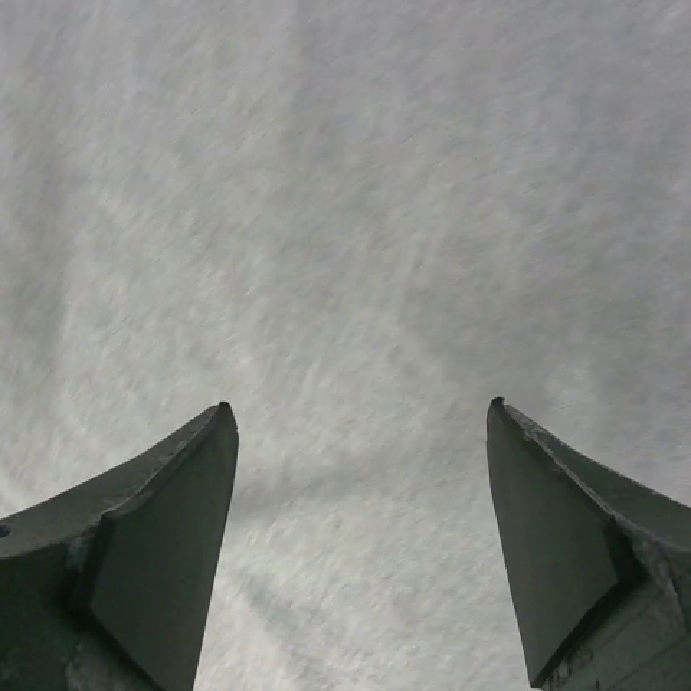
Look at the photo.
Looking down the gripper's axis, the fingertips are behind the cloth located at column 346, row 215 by 82mm.
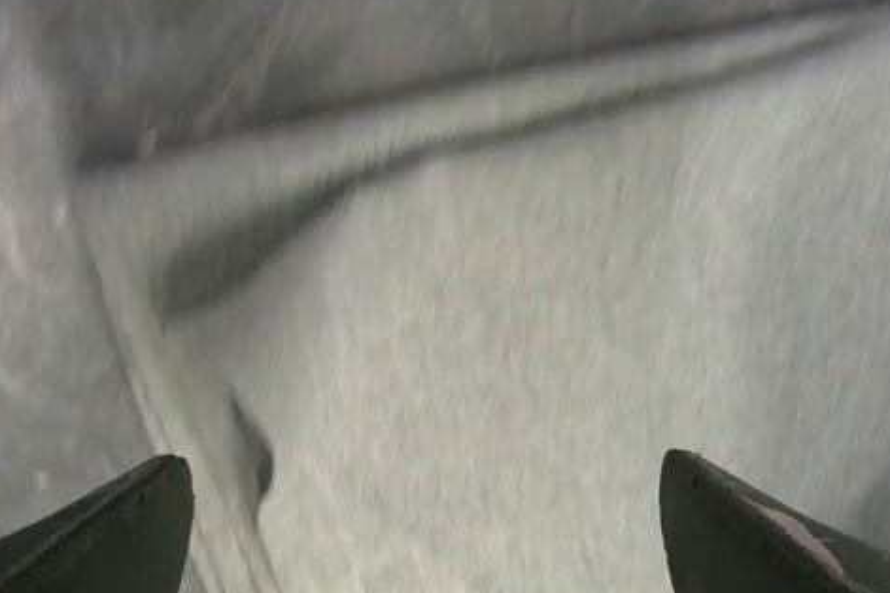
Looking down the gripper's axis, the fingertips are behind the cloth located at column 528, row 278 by 84mm.
